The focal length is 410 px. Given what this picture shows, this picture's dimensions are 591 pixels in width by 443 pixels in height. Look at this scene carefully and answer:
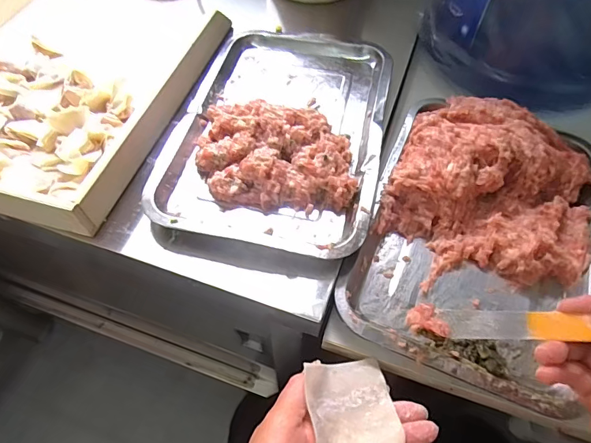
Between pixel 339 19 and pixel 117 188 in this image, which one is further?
pixel 339 19

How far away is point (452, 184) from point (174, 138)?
0.274 meters

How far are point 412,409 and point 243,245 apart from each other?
184 millimetres

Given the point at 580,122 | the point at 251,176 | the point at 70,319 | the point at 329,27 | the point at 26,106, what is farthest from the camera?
the point at 70,319

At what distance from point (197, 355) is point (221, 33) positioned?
65.4cm

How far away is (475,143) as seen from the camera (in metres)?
0.388

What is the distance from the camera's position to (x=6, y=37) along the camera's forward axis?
50.3 cm

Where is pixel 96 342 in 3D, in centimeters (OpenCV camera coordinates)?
(-49.6, 30.1, 101.8)

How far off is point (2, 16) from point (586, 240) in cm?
70.8

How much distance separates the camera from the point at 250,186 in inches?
15.10

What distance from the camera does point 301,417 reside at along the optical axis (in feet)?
0.906

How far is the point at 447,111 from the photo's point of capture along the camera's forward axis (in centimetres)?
44.5

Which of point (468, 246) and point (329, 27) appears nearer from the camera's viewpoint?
point (468, 246)

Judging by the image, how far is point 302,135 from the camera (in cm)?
38.9

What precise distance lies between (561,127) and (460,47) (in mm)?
168

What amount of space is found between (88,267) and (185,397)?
1.403 feet

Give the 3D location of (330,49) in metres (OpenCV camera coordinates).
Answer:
(0.042, -0.209, 0.494)

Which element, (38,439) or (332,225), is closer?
(332,225)

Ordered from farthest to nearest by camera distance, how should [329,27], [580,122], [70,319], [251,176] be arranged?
[70,319] > [329,27] > [580,122] > [251,176]

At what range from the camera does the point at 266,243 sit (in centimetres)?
34.7

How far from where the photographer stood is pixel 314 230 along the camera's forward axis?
365mm

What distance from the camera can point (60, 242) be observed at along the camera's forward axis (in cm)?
103.1

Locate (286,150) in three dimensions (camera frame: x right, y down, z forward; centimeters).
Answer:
(-0.8, -6.8, 39.0)
